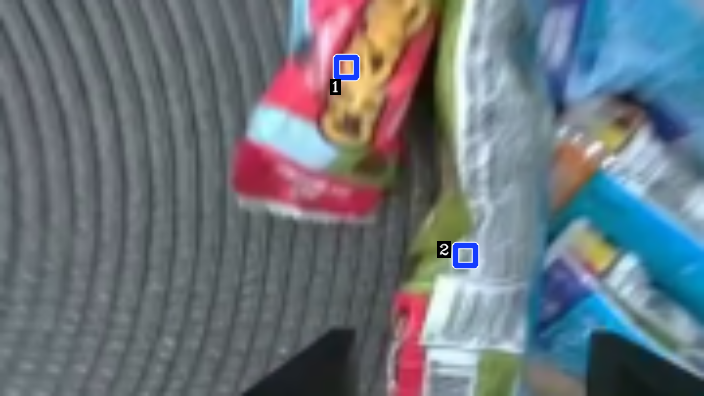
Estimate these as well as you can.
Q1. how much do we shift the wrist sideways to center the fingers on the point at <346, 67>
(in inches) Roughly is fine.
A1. Left: 1 inch.

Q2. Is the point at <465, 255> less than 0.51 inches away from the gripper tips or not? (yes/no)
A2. No.

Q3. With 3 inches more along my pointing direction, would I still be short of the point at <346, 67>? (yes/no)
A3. No.

